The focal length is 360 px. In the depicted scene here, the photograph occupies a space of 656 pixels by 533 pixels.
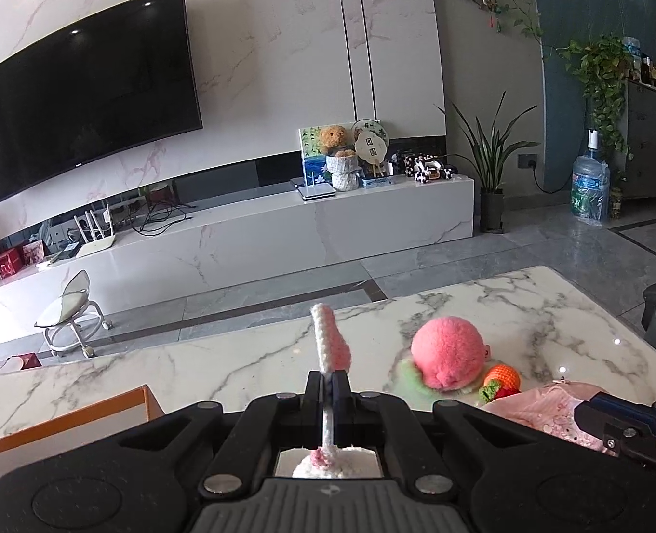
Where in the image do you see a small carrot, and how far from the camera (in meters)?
(502,379), 0.333 meters

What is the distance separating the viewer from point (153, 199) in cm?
156.1

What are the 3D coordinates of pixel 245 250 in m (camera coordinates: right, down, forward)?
(-0.347, -0.068, 1.494)

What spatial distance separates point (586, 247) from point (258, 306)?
64.56 inches

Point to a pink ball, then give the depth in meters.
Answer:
(448,353), 0.348 meters

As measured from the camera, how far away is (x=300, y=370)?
44.1 cm

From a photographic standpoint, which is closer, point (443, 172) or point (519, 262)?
point (519, 262)

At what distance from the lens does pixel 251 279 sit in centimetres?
155.3

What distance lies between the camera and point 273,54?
1406 millimetres

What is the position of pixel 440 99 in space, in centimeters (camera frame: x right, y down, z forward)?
(57.5, -87.1, 165.4)

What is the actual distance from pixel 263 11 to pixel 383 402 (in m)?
1.73

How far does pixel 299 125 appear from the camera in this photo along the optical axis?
157.7cm

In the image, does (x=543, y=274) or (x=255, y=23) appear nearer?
(x=543, y=274)

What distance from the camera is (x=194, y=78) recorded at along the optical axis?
4.513 feet

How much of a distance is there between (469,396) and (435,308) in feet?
0.61

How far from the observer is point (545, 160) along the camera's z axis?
1.94 metres

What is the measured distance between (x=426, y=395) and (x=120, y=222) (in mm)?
1620

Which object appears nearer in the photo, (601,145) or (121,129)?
(121,129)

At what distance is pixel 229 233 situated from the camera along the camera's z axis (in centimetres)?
144.7
